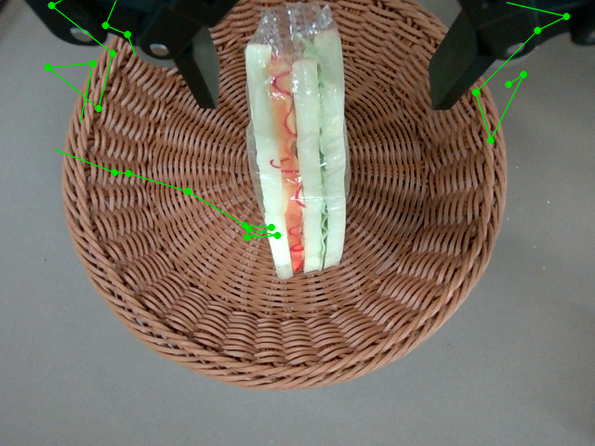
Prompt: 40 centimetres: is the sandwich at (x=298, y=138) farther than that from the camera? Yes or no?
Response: No

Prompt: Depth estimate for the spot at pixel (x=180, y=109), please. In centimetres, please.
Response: Around 28.7 centimetres

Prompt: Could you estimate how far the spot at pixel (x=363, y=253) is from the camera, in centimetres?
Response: Around 27.1 centimetres

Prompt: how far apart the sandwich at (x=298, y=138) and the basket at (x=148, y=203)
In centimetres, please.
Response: Around 14.8 centimetres

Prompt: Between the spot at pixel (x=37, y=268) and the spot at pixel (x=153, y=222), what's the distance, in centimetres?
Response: Around 10.3 centimetres

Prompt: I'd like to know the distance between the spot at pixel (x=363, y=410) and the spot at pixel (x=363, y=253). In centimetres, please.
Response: Around 11.6 centimetres

